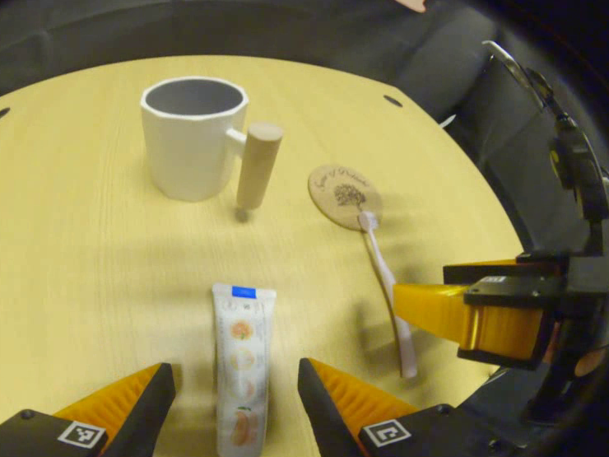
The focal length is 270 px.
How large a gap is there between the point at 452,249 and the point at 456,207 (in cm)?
12.3

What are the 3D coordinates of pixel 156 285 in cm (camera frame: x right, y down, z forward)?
(-11.8, 5.1, 18.4)

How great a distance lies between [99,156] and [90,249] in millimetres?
150

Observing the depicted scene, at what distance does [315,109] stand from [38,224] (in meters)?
0.47

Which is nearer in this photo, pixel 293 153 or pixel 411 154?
pixel 293 153

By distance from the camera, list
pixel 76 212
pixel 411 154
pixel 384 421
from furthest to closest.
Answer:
pixel 411 154, pixel 76 212, pixel 384 421

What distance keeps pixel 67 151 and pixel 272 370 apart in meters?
0.38

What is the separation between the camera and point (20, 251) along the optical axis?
0.14m

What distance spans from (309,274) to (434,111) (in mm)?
1042

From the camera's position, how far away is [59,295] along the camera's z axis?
0.14 m

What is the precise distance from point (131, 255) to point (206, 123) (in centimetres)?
14.2

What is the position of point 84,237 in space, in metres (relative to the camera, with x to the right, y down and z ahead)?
(-0.201, 0.004, 0.182)

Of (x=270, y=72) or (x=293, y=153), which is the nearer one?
(x=293, y=153)

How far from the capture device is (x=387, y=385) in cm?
19.5

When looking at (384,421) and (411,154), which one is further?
(411,154)

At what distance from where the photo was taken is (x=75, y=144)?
23.7cm

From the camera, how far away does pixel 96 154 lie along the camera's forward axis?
24.0cm

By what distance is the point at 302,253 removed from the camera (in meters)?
0.25

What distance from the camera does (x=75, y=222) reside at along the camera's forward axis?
0.19 m

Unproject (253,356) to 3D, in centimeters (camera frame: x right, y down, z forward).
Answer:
(-3.1, 9.8, 15.7)

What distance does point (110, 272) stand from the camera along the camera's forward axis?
0.573 feet

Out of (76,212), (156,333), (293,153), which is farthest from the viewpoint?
(293,153)

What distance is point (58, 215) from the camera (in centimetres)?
18.2
